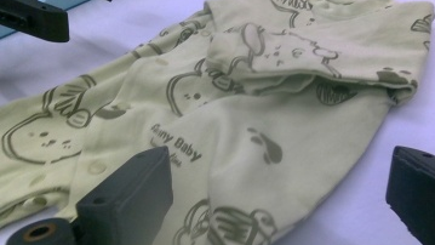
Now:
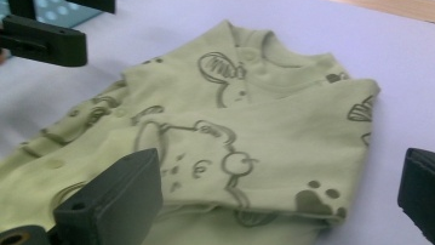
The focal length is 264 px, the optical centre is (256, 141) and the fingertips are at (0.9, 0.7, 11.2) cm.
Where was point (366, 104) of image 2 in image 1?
[427, 20]
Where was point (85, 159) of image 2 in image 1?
[184, 62]
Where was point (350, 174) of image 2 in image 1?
[417, 64]
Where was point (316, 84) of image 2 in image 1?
[377, 11]
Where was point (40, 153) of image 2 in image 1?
[147, 56]
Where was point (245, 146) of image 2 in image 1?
[326, 46]
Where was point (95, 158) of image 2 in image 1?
[192, 61]
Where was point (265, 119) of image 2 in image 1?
[338, 33]
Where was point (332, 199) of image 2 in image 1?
[406, 74]
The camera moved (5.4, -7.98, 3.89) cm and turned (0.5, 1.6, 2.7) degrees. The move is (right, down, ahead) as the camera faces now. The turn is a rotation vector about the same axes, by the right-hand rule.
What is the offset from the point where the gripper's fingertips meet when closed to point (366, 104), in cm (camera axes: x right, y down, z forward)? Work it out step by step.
Same point in image 1: (427, 20)
Lens distortion: small
Without the rotation = (427, 20) rotated by (-0.5, -1.6, -2.7) degrees = (410, 17)
Disparity in y = 17 − 104 = -87 px
Pixels from centre = 17 − 141 = -124 px
Depth = (focal length × move down − pixels from centre × move ahead) / disparity = (264 × (-7.98) − (-124) × 3.89) / (-87) = (-2106.72 − (-482.36)) / (-87) = -1624.36 / (-87) = 18.7 cm
Right of the camera = (x − centre x) × depth / focal length = (366 − 256) × 18.7 / 264 = 7.8 cm
Down from the camera = (y − centre y) × depth / focal length = (104 − 141) × 18.7 / 264 = -2.6 cm
Offset = (right, down, depth) − fingertips = (7.8, -2.6, 18.7) − (0.9, 0.7, 11.2) = (6.9, -3.3, 7.5) cm
Would closing now pinch that exact spot? no
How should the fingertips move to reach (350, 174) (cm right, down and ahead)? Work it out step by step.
Same point in image 1: (417, 64)
Lens distortion: small
Without the rotation = (417, 64) rotated by (-0.5, -1.6, -2.7) degrees = (403, 61)
Disparity in y = 61 − 174 = -113 px
Pixels from centre = 61 − 141 = -80 px
Depth = (focal length × move down − pixels from centre × move ahead) / disparity = (264 × (-7.98) − (-80) × 3.89) / (-113) = (-2106.72 − (-311.2)) / (-113) = -1795.52 / (-113) = 15.9 cm
Right of the camera = (x − centre x) × depth / focal length = (350 − 256) × 15.9 / 264 = 5.7 cm
Down from the camera = (y − centre y) × depth / focal length = (174 − 141) × 15.9 / 264 = 2.0 cm
Offset = (right, down, depth) − fingertips = (5.7, 2.0, 15.9) − (0.9, 0.7, 11.2) = (4.8, 1.3, 4.7) cm
Would closing now pinch that exact spot? no
